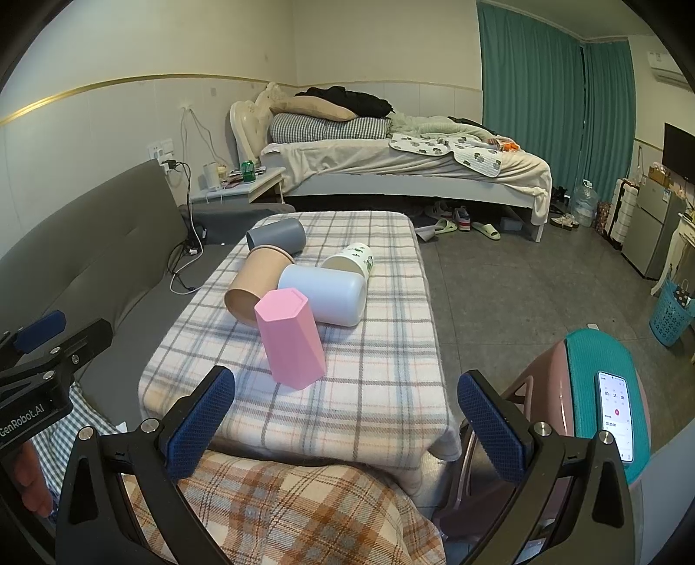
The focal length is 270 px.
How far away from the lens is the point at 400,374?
0.947 ft

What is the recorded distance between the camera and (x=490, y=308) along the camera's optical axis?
43.03 inches

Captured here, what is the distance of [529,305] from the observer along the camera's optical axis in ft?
3.555

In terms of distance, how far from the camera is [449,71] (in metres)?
2.046

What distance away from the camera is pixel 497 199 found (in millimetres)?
1466

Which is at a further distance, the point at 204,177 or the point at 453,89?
the point at 453,89

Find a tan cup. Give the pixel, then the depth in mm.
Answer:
(256, 283), 327 mm

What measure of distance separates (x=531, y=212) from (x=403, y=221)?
147.0 centimetres

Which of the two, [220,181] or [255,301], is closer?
[255,301]

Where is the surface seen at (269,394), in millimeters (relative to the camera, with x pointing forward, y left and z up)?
(275, 87, -114)

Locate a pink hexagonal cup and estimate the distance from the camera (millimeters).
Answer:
[289,338], 244 millimeters

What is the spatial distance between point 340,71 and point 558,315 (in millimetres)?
3049

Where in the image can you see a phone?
(614, 413)

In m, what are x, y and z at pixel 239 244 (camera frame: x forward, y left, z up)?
(0.581, 0.252, 0.109)

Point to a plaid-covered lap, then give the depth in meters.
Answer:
[282, 513], 0.152 meters

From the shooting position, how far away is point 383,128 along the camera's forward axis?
1.595 m

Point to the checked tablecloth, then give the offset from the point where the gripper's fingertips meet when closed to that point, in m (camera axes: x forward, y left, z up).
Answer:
[382, 383], offset (0.151, -0.037, -0.063)

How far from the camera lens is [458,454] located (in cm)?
29.4

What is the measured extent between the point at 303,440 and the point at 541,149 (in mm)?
3726

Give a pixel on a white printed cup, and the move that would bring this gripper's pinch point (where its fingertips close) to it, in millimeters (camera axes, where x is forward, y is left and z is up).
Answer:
(349, 261), offset (234, -2, 78)

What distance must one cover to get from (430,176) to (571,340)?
4.579 ft

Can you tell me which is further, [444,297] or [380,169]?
[380,169]

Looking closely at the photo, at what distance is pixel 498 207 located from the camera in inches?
74.99
